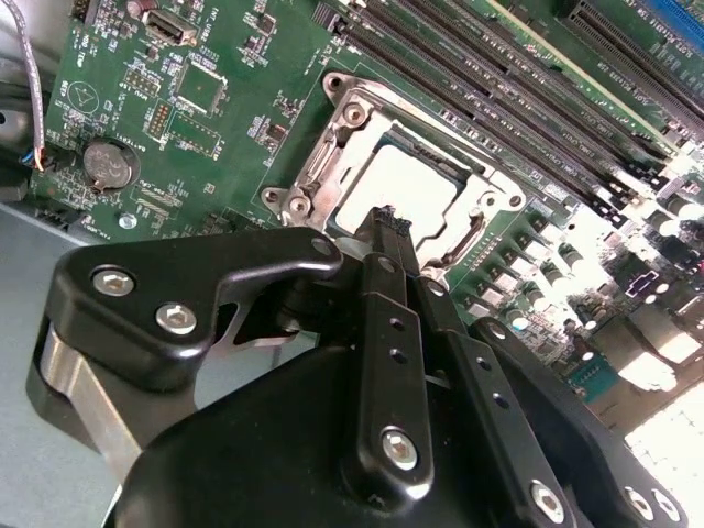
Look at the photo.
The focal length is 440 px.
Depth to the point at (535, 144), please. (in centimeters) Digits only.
18.2
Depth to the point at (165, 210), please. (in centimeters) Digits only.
20.1
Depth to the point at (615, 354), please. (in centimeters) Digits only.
21.8
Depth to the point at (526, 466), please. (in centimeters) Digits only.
7.0
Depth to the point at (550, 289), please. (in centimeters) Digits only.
21.8
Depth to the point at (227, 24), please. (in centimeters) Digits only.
16.2
